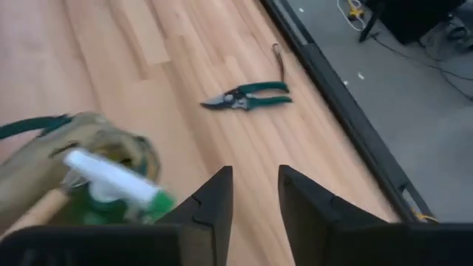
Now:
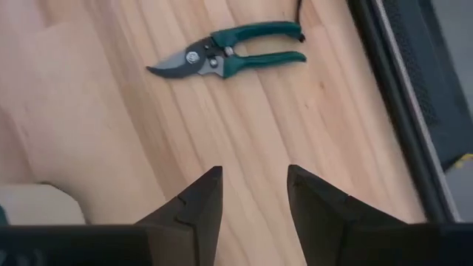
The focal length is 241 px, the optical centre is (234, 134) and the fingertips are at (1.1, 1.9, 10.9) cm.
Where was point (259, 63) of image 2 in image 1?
[267, 102]
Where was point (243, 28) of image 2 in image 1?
[255, 84]
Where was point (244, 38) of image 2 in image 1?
[256, 89]
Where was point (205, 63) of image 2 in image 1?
[235, 101]
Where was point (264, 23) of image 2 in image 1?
[266, 82]
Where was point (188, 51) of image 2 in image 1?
[225, 94]
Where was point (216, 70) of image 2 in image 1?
[242, 105]
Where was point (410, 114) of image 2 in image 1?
[360, 136]
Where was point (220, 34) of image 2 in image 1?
[243, 86]
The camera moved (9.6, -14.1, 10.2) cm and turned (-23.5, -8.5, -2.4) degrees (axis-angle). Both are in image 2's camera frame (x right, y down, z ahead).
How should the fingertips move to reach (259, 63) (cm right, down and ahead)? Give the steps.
Same point in image 1: (267, 102)
Lens distortion: small
Without the rotation = (267, 102) rotated by (23.5, 8.5, 2.4) degrees = (317, -12)
Disparity in y = -12 - 63 = -75 px
Pixels from centre = -12 - 134 = -146 px
Depth = (focal length * move down - pixels from centre * move ahead) / disparity = (241 * (-14.1) - (-146) * 10.2) / (-75) = (-3398.1 - (-1489.2)) / (-75) = -1908.9 / (-75) = 25.5 cm
Right of the camera = (x - centre x) * depth / focal length = (259 - 234) * 25.5 / 241 = 2.6 cm
Down from the camera = (y - centre y) * depth / focal length = (63 - 134) * 25.5 / 241 = -7.5 cm
Offset = (right, down, depth) - fingertips = (2.6, -7.5, 25.5) - (1.1, 1.9, 10.9) = (1.5, -9.4, 14.6) cm
Between the fingers? no
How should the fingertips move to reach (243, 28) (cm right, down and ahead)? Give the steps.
Same point in image 1: (255, 84)
Lens distortion: small
Without the rotation = (255, 84) rotated by (23.5, 8.5, 2.4) degrees = (305, -38)
Disparity in y = -38 - 28 = -66 px
Pixels from centre = -38 - 134 = -172 px
Depth = (focal length * move down - pixels from centre * move ahead) / disparity = (241 * (-14.1) - (-172) * 10.2) / (-66) = (-3398.1 - (-1754.4)) / (-66) = -1643.7 / (-66) = 24.9 cm
Right of the camera = (x - centre x) * depth / focal length = (243 - 234) * 24.9 / 241 = 0.9 cm
Down from the camera = (y - centre y) * depth / focal length = (28 - 134) * 24.9 / 241 = -11.0 cm
Offset = (right, down, depth) - fingertips = (0.9, -11.0, 24.9) - (1.1, 1.9, 10.9) = (-0.2, -12.9, 14.0) cm
Between the fingers? no
